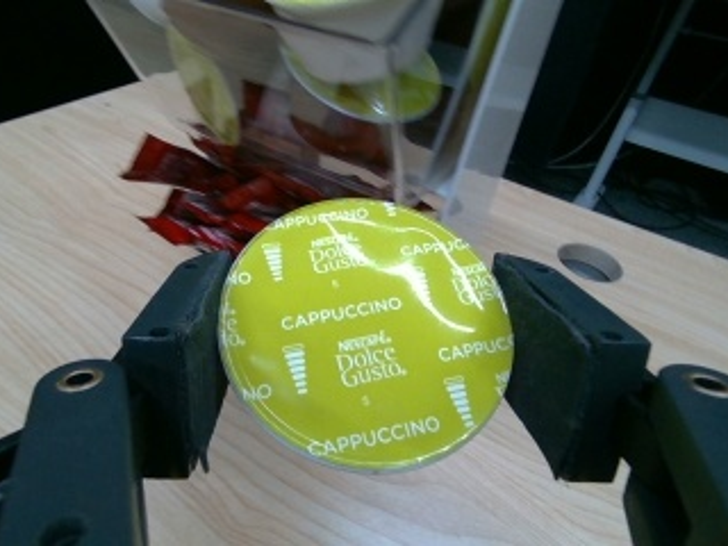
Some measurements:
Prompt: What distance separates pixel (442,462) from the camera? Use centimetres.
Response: 25.9 cm, roughly.

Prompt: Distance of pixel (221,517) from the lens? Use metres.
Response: Maybe 0.222 m.

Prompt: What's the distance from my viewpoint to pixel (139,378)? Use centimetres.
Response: 6.8 cm or so.

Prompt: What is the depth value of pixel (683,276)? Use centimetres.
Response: 41.3 cm, roughly.

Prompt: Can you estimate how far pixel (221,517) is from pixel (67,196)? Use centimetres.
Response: My estimate is 29.8 cm.

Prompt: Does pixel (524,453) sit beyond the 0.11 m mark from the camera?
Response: yep

